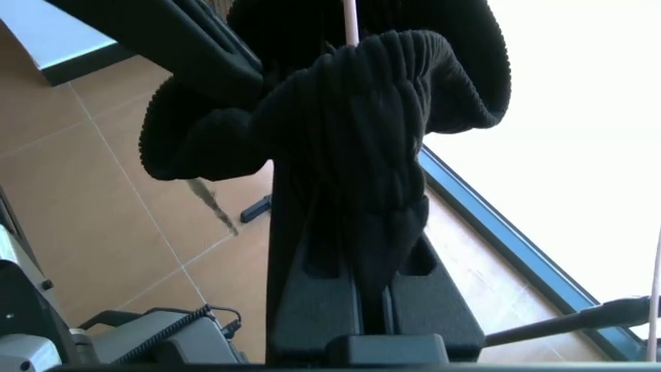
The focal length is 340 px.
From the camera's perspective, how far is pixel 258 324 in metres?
1.07

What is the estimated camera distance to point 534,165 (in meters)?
1.27

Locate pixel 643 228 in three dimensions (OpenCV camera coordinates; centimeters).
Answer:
(102.5, 13.7, 107.3)

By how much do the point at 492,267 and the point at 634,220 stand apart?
46.5 cm

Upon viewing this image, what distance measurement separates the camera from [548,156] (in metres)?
1.20

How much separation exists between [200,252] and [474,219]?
1.02m

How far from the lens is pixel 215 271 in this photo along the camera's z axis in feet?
3.75

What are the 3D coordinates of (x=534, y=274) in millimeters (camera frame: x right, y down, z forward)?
(743, 317, 1196)

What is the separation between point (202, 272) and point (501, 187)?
47.17 inches

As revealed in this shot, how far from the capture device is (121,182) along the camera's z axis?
50.17 inches

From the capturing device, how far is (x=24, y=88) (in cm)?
144.0

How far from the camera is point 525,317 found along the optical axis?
1.14 metres

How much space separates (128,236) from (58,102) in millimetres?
753

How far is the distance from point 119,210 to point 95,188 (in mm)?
142

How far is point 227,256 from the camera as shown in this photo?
1.17 meters

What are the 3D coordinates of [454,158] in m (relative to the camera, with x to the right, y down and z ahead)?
(0.540, -0.119, 1.424)

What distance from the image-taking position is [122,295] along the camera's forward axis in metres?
1.08

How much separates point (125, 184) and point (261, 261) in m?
0.62
